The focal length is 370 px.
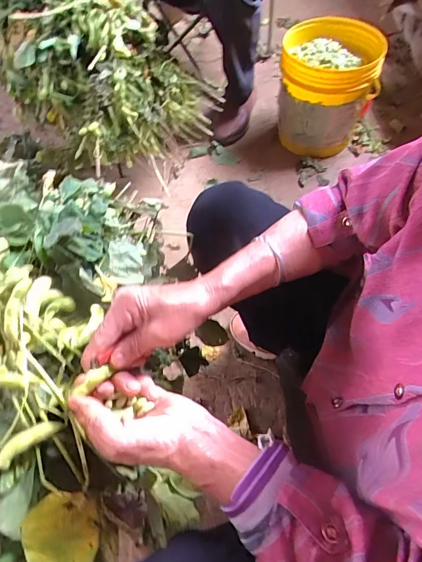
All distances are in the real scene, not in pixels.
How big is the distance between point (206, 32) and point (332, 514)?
1.50 m

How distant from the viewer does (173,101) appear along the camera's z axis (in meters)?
0.84

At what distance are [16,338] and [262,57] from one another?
4.341ft

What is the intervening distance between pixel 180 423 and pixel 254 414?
1.413ft

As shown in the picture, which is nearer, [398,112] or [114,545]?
[114,545]

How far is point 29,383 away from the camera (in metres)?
0.31

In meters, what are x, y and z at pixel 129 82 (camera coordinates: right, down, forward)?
(-0.169, -0.410, 0.756)

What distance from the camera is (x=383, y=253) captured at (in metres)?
0.34

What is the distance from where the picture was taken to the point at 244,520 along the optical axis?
280mm

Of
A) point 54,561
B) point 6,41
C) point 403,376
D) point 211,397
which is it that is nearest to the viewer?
point 403,376

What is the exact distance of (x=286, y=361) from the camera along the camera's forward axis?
576mm

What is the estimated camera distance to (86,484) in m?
0.32

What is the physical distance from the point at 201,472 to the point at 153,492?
108mm

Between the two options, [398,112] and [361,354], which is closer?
[361,354]

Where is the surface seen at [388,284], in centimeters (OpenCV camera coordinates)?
(16.6, 0.3, 34.3)

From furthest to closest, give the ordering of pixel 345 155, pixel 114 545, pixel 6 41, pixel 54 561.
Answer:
pixel 345 155 → pixel 6 41 → pixel 114 545 → pixel 54 561

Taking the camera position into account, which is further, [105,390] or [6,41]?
[6,41]

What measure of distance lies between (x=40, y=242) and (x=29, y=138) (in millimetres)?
821

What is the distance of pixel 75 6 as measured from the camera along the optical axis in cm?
70.9

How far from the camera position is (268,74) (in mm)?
1252

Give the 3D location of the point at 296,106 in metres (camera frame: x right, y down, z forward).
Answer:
(0.221, -0.451, 0.944)

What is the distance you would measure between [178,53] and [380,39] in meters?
0.64

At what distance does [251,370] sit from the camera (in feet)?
2.44
